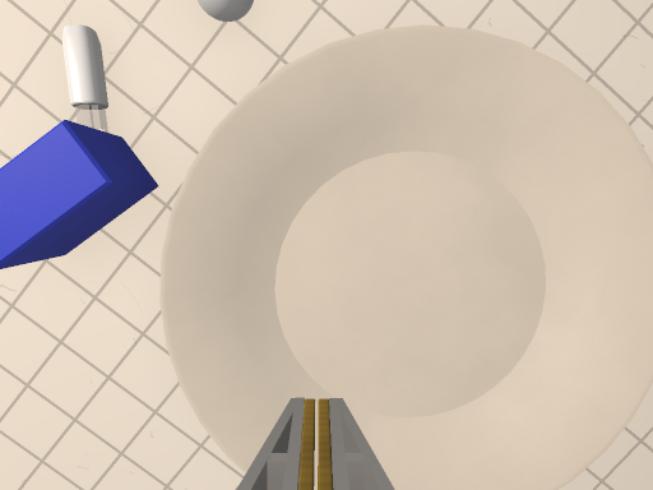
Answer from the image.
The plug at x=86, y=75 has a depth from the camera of 0.195 m.
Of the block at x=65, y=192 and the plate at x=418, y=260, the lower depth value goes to the block.
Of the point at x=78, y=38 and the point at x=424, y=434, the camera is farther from the point at x=424, y=434.
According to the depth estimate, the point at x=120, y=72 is 0.208 m from the camera.
